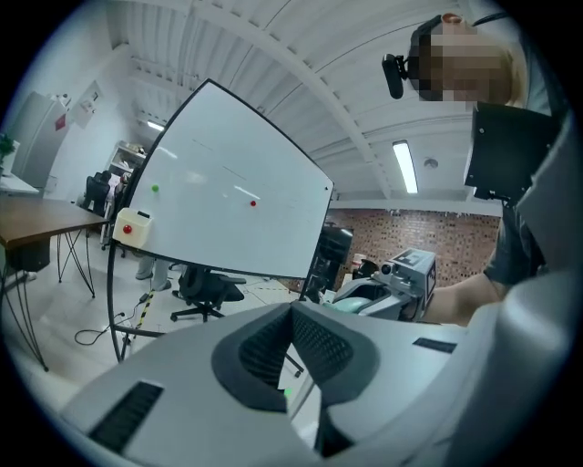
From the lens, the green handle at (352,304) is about nineteen centimetres away.
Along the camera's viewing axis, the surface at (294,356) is one hundred thirty-four centimetres out.
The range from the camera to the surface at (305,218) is one hundred eighteen centimetres.
